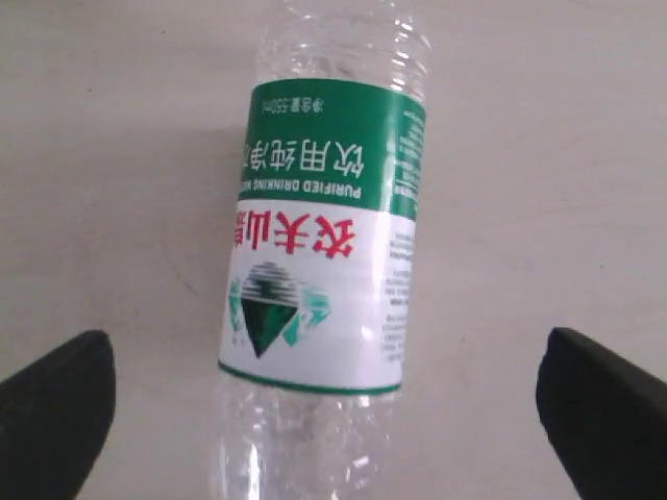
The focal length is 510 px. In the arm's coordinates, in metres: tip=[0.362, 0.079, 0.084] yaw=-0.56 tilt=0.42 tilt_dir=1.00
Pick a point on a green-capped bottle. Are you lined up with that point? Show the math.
Green-capped bottle: pixel (318, 260)
Going straight down, the gripper lands at: (328, 347)
Offset right in the picture ≈ -0.004 m
Offset up in the picture ≈ 0.025 m
Picture right, in the arm's axes = (cos(yaw), sin(yaw)) = (cos(-0.56), sin(-0.56)) = (0.847, -0.531)
Picture up, in the arm's axes = (-sin(yaw), cos(yaw)) = (0.531, 0.847)
Move = offset right * picture right + offset up * picture up = -0.004 * (0.847, -0.531) + 0.025 * (0.531, 0.847) = (0.010, 0.023) m
Target = tip + move = (0.362, 0.079) + (0.010, 0.023) = (0.372, 0.102) m
Length of the move = sqrt(0.010^2 + 0.023^2) = 0.025 m
Lined up (within 0.02 m)? 0.025 >= 0.02, so no
